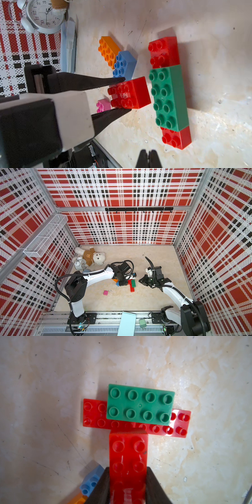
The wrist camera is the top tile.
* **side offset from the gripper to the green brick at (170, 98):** Right 2.7 centimeters.
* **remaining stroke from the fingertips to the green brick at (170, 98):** 7.1 centimeters.
